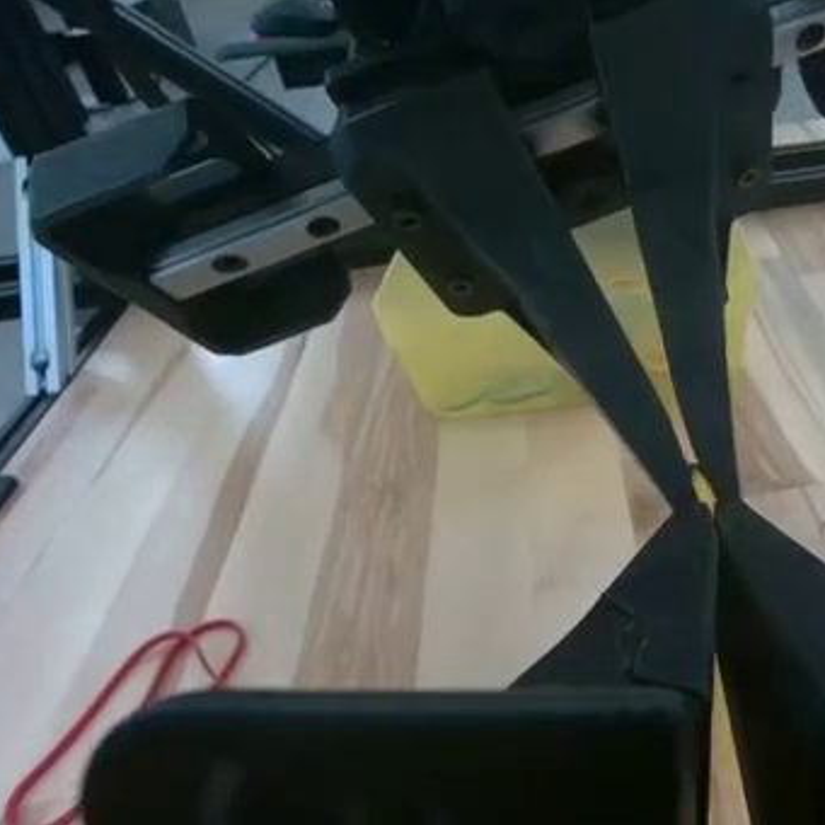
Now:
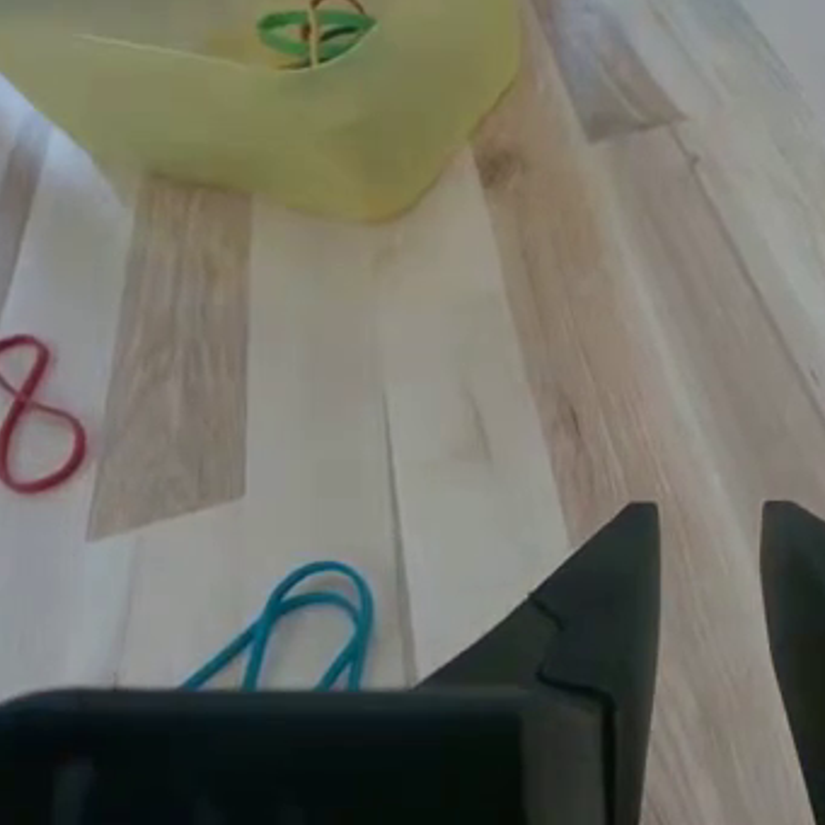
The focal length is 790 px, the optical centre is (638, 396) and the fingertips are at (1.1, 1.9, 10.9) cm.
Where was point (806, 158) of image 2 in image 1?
out of view
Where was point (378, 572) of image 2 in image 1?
out of view
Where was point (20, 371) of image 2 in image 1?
[220, 655]
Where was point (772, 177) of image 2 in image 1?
out of view
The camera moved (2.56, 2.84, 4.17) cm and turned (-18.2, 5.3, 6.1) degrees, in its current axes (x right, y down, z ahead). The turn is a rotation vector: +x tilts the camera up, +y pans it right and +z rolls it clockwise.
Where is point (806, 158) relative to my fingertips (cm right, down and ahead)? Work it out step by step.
Same point in image 1: out of view, so can't triangulate
Depth ~ 28.7 cm
Right of the camera = (x - centre x) * depth / focal length = (806 - 638) * 28.7 / 790 = 6.1 cm
Down from the camera = (y - centre y) * depth / focal length = (158 - 396) * 28.7 / 790 = -8.6 cm
From the fingertips = (right, down, depth) - fingertips = (6.1, -8.6, 28.7) - (1.1, 1.9, 10.9) = (5.0, -10.5, 17.8) cm
Would the fingertips close on that exact spot? no
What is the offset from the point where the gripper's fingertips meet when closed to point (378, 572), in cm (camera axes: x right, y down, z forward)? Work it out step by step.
Same point in image 1: out of view, so can't triangulate
Depth ~ 20.9 cm
Right of the camera = (x - centre x) * depth / focal length = (378 - 638) * 20.9 / 790 = -6.9 cm
Down from the camera = (y - centre y) * depth / focal length = (572 - 396) * 20.9 / 790 = 4.7 cm
From the fingertips = (right, down, depth) - fingertips = (-6.9, 4.7, 20.9) - (1.1, 1.9, 10.9) = (-8.0, 2.8, 10.0) cm
Would the fingertips close on that exact spot? no
